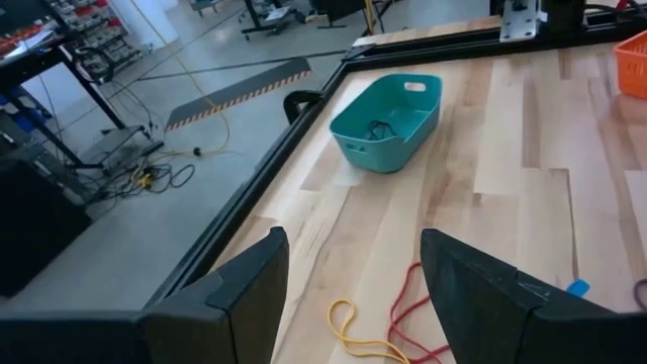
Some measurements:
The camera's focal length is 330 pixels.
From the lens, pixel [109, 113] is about 115.1 inches away.
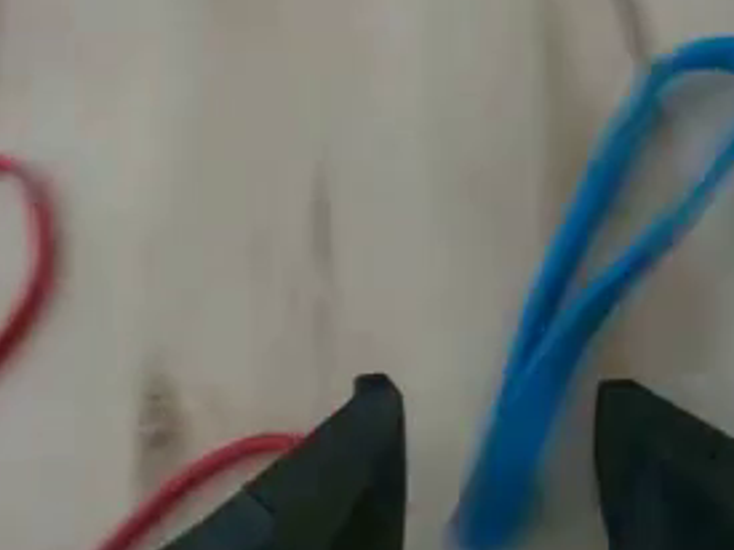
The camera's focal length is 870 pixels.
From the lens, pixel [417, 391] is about 4.9 inches away.
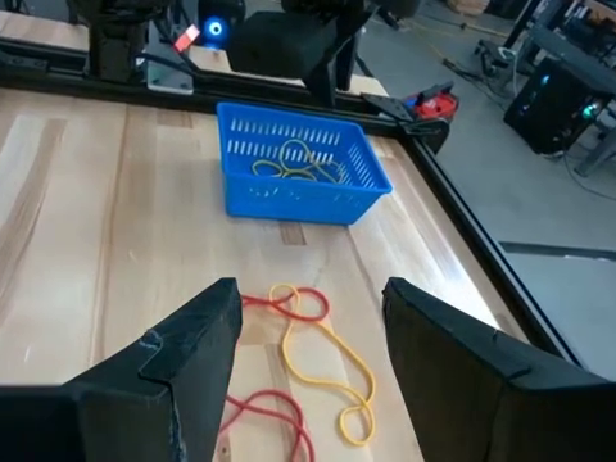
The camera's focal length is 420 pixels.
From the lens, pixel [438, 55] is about 147.3 inches away.
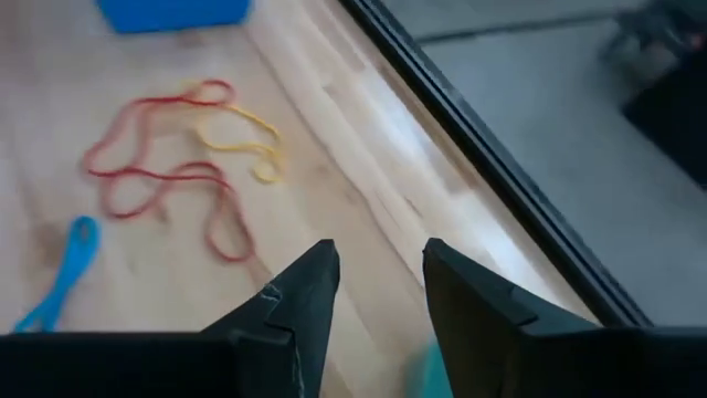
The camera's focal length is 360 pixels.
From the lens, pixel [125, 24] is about 12.8 inches away.
